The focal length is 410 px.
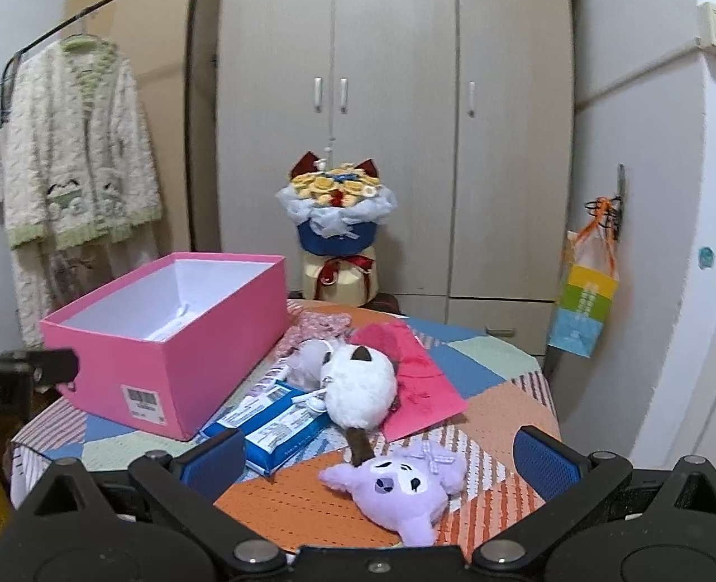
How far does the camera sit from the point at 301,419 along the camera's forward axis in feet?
1.254

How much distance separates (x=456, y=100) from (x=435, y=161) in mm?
195

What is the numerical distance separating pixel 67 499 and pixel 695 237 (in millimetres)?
745

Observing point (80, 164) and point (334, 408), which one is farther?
point (80, 164)

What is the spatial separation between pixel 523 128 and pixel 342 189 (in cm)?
57.7

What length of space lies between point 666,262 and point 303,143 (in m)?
0.973

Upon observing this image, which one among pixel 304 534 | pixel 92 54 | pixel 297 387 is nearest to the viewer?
pixel 304 534

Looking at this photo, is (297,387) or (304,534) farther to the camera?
(297,387)

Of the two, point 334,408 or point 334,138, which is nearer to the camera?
point 334,408

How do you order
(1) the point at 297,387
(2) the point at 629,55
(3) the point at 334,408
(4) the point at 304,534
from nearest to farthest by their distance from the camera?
(4) the point at 304,534, (3) the point at 334,408, (1) the point at 297,387, (2) the point at 629,55

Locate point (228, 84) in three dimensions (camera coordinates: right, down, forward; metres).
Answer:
(-0.395, -0.637, 1.114)

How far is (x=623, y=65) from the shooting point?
73.1 cm

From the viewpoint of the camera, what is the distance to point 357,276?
40.97 inches

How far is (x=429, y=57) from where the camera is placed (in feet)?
3.419

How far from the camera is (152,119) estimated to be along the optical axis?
1.263 m

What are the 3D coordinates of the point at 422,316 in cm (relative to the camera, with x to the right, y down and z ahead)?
(20.0, 7.8, 128.1)

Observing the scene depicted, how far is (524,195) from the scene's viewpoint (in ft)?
3.726

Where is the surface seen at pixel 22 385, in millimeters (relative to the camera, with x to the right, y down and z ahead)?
(-150, 36, 136)

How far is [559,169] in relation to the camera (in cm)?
109.8

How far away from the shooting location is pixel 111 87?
1054 millimetres

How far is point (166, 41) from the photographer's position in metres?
1.169

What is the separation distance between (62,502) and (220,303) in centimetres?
37.6

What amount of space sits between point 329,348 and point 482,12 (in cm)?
110.6
